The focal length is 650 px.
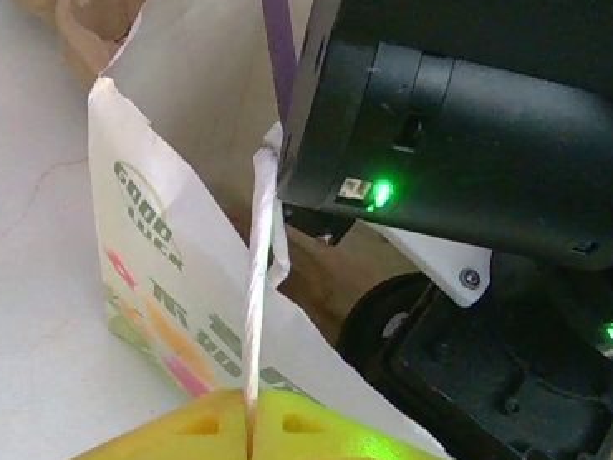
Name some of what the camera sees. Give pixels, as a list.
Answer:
- printed paper bag (144, 244)

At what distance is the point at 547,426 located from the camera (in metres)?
0.190

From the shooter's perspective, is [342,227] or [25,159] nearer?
[342,227]

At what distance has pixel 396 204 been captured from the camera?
0.364 ft

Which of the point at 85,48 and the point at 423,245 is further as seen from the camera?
the point at 85,48

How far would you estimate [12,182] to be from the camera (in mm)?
417

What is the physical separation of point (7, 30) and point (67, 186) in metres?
0.142

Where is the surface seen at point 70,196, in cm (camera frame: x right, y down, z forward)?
(-15.8, -2.3, 42.4)

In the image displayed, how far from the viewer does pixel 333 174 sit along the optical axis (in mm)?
106

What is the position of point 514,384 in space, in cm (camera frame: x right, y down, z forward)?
(5.8, 4.3, 19.2)

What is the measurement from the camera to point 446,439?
0.673 ft

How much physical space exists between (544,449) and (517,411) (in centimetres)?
1.2

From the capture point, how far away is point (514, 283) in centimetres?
18.5

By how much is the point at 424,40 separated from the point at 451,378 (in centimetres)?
12.1

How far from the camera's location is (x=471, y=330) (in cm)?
19.5

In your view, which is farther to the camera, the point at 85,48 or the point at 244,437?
the point at 85,48

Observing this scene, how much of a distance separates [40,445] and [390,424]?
0.267 metres

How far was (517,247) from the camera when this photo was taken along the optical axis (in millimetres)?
120
